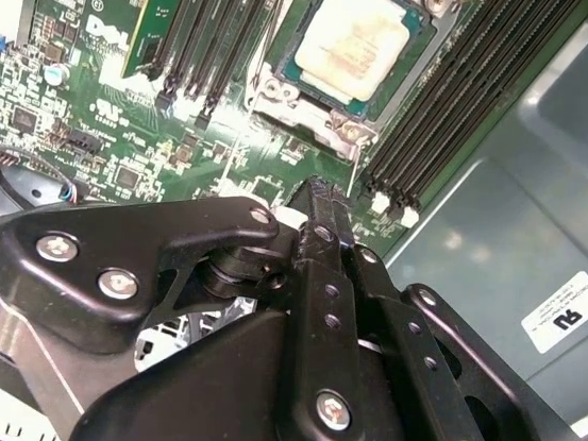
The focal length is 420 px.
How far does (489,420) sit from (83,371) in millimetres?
87

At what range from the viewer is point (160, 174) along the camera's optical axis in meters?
0.240

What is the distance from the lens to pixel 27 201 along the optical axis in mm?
241

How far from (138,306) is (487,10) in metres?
0.204

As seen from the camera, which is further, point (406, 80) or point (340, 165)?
point (340, 165)

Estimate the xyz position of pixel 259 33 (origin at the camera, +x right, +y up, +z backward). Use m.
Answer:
(-0.016, 0.088, -0.199)

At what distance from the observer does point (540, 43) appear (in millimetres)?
203

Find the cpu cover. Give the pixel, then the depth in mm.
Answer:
[353,43], 195 mm

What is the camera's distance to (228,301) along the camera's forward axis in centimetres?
10.9

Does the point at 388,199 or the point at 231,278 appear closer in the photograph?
the point at 231,278

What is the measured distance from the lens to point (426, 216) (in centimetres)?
25.0

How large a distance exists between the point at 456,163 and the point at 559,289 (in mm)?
100

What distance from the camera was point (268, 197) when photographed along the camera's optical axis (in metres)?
0.249

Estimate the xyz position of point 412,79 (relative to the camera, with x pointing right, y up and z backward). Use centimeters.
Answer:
(5.9, 7.0, -21.1)

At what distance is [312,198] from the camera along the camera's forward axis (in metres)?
0.149

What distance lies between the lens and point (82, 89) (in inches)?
8.36

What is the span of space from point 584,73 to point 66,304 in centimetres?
22.7

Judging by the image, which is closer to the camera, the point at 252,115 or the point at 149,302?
the point at 149,302
